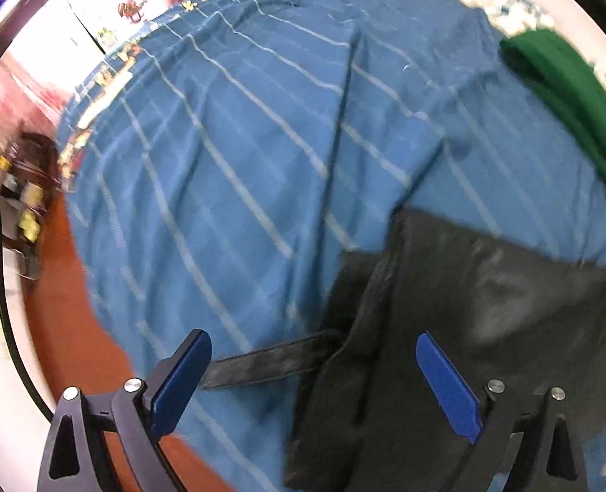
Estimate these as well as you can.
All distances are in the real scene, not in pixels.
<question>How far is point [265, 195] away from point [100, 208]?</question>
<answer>I'd say 0.194 m.</answer>
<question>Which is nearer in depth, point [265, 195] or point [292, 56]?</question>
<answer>The closer one is point [265, 195].</answer>
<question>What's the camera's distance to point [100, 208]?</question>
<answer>Approximately 0.216 m.</answer>
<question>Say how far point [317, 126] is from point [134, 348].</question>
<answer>I get 0.254 m.</answer>
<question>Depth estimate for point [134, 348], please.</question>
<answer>Looks like 0.180 m.</answer>
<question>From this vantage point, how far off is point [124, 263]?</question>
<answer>Maybe 0.196 m.</answer>
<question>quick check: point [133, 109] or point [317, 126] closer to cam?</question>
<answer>I'd say point [317, 126].</answer>
